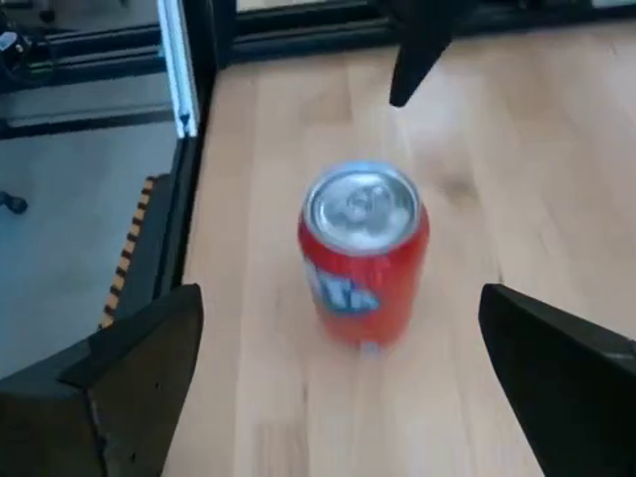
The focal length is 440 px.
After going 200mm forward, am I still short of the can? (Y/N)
N
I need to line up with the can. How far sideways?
17mm to the right
